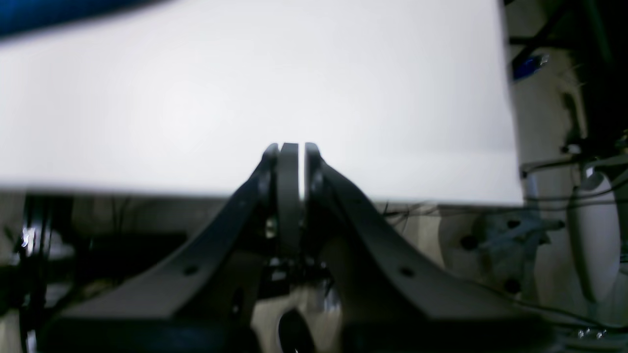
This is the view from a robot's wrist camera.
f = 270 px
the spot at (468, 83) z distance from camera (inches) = 12.0
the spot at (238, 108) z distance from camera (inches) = 6.6
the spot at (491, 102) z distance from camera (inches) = 12.8
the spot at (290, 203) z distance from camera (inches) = 3.8
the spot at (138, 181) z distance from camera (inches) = 5.4
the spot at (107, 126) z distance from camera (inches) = 5.3
